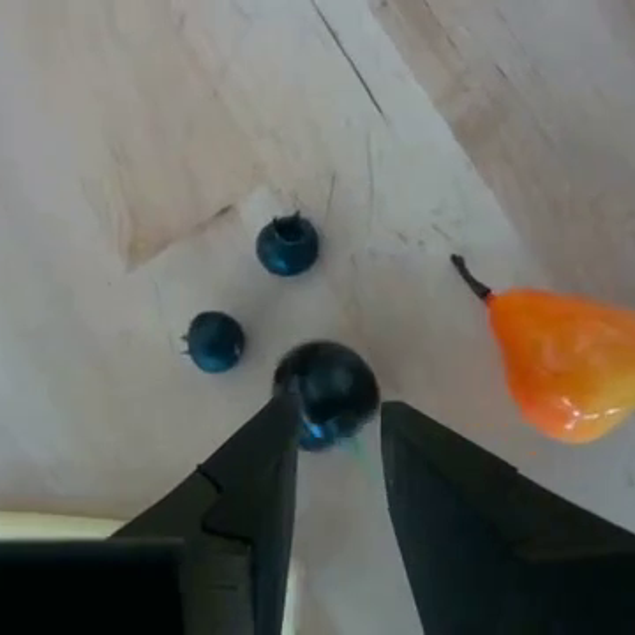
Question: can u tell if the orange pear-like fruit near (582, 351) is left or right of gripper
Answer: right

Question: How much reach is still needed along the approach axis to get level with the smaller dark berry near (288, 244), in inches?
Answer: 1.5

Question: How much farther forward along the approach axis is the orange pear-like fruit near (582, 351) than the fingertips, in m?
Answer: 0.007

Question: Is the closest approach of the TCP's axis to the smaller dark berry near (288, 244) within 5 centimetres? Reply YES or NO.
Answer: YES

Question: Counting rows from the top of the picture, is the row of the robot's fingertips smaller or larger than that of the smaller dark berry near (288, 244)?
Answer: larger

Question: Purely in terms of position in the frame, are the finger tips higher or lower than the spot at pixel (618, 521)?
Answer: higher

